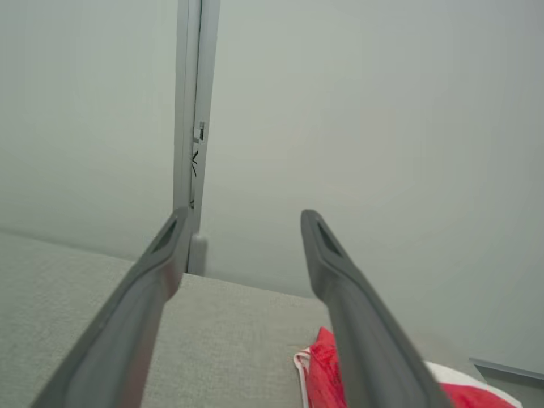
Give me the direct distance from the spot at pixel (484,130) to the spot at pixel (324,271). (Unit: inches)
23 in
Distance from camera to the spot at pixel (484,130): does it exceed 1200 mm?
nope
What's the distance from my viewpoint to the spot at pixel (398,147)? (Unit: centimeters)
53 cm
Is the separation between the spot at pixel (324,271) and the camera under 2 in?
nope
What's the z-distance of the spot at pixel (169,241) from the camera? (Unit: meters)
0.09 m
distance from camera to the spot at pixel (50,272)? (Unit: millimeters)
314 mm
